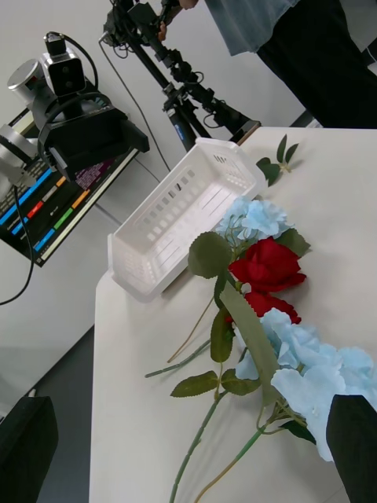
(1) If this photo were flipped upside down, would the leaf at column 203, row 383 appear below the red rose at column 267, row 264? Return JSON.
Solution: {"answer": "no"}
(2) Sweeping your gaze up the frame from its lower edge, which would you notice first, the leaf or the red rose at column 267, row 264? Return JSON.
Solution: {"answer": "the leaf"}
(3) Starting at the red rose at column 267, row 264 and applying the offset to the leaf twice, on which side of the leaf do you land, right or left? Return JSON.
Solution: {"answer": "left"}
